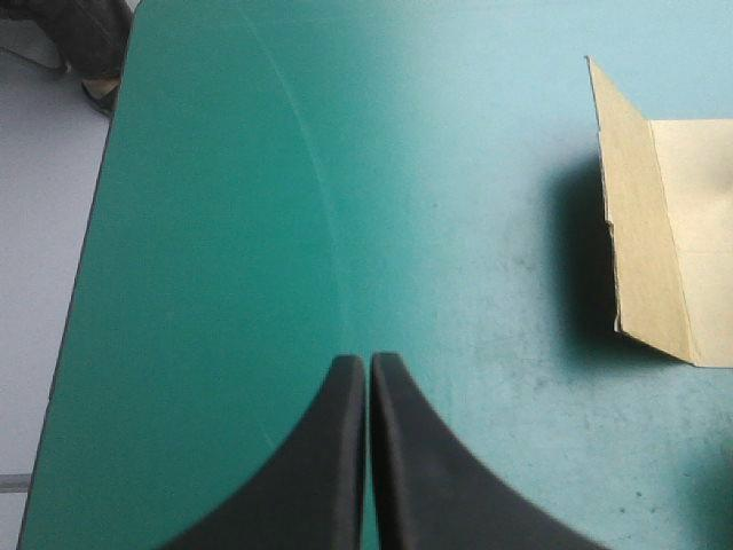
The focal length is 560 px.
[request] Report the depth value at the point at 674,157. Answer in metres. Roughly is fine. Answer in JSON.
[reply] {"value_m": 0.40}
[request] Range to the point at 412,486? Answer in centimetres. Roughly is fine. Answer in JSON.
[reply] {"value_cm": 7}
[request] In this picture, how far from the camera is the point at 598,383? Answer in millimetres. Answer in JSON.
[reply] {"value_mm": 353}
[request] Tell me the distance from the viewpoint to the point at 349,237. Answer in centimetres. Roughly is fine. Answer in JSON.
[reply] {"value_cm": 41}
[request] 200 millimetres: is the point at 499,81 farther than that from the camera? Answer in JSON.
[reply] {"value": true}
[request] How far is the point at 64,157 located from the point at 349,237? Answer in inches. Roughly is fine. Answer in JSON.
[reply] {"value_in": 51}
